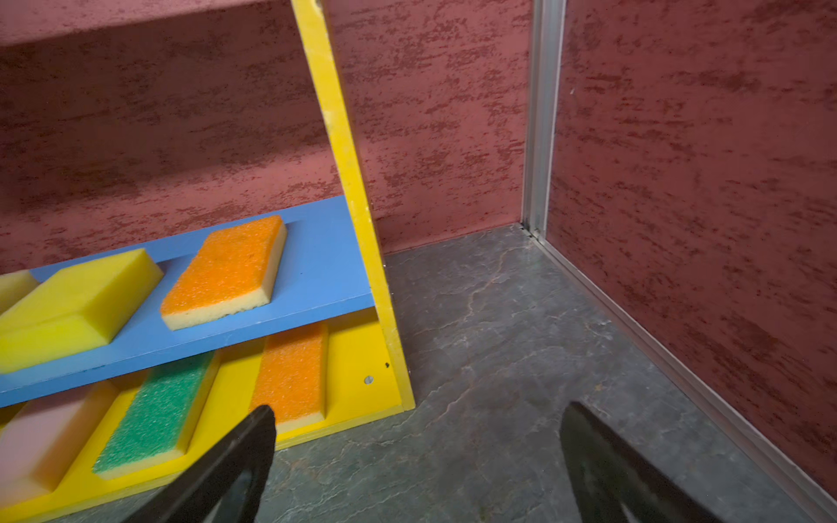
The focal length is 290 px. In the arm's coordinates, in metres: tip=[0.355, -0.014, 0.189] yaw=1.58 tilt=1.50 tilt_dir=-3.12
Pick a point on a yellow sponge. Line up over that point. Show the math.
Yellow sponge: pixel (68, 318)
Where the gripper would land: below the picture
Error right in the picture ≈ -0.228 m
Error up in the picture ≈ 0.091 m
Picture right, in the arm's axes = (cos(yaw), sin(yaw)) = (cos(1.58), sin(1.58)) = (-0.009, 1.000)
Picture up, in the arm's axes = (-sin(yaw), cos(yaw)) = (-1.000, -0.009)
Move = error right · picture right + error up · picture up = -0.228 · (-0.009, 1.000) + 0.091 · (-1.000, -0.009) = (-0.089, -0.229) m
Goal = tip + move = (0.355, -0.014) + (-0.089, -0.229) = (0.266, -0.243) m
Length of the move = √((-0.089)² + (-0.229)²) = 0.246 m
Lined up to begin with (within 0.02 m)? 0.246 ≥ 0.02, so no
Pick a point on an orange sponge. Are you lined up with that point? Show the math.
Orange sponge: pixel (292, 371)
Where the gripper would land: below the picture
Error right in the picture ≈ -0.151 m
Error up in the picture ≈ 0.149 m
Picture right, in the arm's axes = (cos(yaw), sin(yaw)) = (cos(1.58), sin(1.58)) = (-0.009, 1.000)
Picture up, in the arm's axes = (-sin(yaw), cos(yaw)) = (-1.000, -0.009)
Move = error right · picture right + error up · picture up = -0.151 · (-0.009, 1.000) + 0.149 · (-1.000, -0.009) = (-0.148, -0.152) m
Goal = tip + move = (0.355, -0.014) + (-0.148, -0.152) = (0.207, -0.166) m
Length of the move = √((-0.148)² + (-0.152)²) = 0.212 m
Lined up (within 0.02 m)? 0.212 ≥ 0.02, so no
